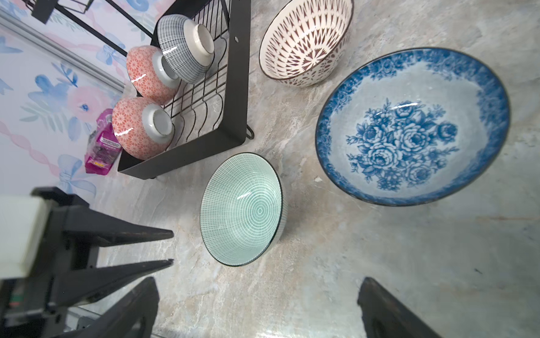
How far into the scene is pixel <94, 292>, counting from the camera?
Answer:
0.151 metres.
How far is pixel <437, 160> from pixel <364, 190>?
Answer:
0.060 metres.
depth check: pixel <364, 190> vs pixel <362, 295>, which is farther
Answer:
Pixel <364, 190>.
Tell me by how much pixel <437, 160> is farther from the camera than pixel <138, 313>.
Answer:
0.103 metres.
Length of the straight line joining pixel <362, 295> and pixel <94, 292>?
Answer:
0.189 metres.
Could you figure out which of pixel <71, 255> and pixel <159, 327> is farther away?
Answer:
Pixel <159, 327>.
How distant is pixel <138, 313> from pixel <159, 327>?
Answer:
0.337 metres.
